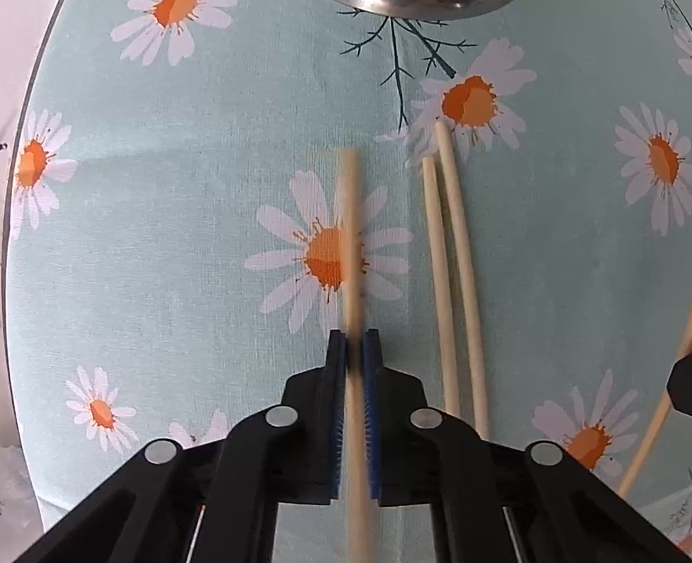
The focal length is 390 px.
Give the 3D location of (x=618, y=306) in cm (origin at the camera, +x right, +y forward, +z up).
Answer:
(11.0, 13.0, -1.3)

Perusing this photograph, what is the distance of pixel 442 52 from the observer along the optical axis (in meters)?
0.13

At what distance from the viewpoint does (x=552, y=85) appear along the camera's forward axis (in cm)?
12.7

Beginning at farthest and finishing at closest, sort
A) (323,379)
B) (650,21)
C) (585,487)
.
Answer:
(650,21)
(323,379)
(585,487)

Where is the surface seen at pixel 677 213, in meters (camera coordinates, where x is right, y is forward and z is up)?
(0.152, 0.128, 0.027)

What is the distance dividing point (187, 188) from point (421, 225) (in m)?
0.09

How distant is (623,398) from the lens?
5.15 inches

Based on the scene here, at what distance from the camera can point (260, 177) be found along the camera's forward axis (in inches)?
5.11

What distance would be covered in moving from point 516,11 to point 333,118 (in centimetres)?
9.8

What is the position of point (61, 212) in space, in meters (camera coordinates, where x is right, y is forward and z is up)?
(-0.121, 0.131, 0.026)

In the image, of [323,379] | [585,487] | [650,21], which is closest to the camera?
[585,487]

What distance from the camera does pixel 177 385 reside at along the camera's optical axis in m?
0.13

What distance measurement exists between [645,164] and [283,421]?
17.1 cm

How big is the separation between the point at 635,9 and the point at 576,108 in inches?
3.69

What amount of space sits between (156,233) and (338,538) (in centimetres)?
13.8

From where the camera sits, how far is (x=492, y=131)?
0.13 metres

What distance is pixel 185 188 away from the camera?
130 millimetres

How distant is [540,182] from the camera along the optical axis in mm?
129

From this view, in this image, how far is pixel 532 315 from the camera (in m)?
0.13

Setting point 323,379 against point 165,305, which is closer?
point 323,379

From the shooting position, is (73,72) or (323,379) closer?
(323,379)

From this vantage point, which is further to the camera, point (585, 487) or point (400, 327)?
point (400, 327)
